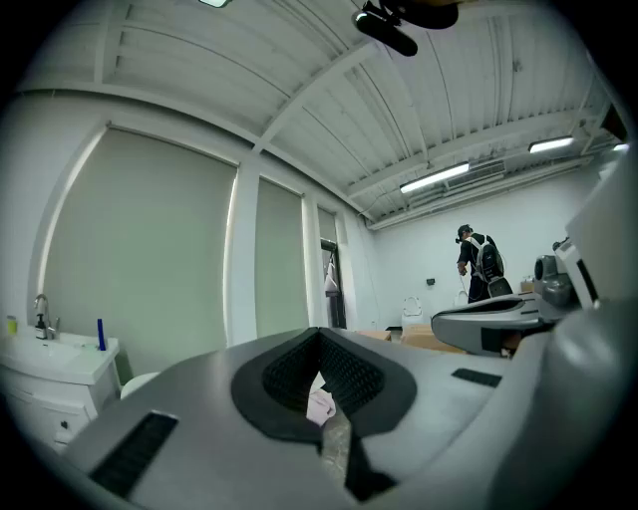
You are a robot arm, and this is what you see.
Pixel 354,129 and pixel 371,191: how much farther off is the second one?
=> 4.0 feet
Which would the camera see as farther away: pixel 442,146 or pixel 457,216?
=> pixel 457,216
distance from camera to pixel 399,309?
=> 10.4 feet
Say whether pixel 371,148 is located less than 9 feet from the camera that shot this.
=> yep
What's the camera's distance to pixel 397,263?
=> 11.0 feet
Pixel 399,309 to pixel 457,216, how far?
=> 8.3 feet
